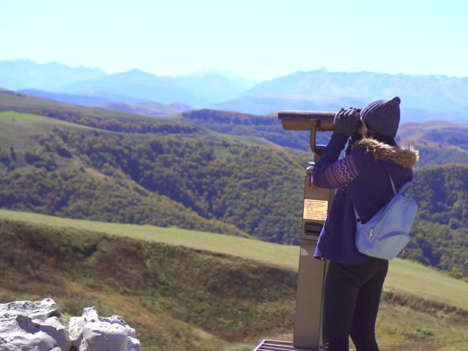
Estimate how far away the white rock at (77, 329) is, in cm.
362.3
